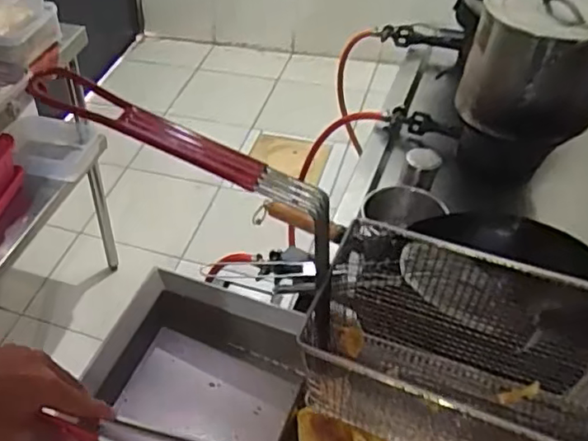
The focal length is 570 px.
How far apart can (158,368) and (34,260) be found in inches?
50.48

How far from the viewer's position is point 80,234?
1.851m

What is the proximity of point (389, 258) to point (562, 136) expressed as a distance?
473mm

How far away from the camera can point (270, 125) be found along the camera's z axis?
8.756 feet

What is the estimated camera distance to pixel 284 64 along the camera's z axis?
2.586 meters

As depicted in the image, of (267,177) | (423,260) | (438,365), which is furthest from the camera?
(423,260)

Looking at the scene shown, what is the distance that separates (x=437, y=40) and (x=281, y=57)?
1158mm

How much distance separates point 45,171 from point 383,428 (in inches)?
42.09

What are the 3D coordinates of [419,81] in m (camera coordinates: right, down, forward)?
(0.287, -0.338, 1.577)

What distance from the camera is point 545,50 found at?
1.064m

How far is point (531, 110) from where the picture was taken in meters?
1.139

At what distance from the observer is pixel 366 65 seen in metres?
2.623

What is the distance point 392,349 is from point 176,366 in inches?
10.55

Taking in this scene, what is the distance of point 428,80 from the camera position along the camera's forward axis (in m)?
1.597

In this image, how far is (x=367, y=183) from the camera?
1.369 metres

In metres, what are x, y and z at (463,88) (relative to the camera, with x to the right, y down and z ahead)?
(0.292, -0.236, 1.189)

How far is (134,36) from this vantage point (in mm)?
2573

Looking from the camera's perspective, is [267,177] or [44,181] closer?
[267,177]

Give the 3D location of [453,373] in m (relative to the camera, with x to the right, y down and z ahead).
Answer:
(0.157, 0.161, 0.637)

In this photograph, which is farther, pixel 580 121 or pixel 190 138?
pixel 580 121

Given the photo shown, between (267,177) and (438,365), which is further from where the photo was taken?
(438,365)

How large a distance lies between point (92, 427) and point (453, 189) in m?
1.002

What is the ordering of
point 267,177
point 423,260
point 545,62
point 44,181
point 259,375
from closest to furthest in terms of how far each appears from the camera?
point 267,177, point 259,375, point 423,260, point 545,62, point 44,181
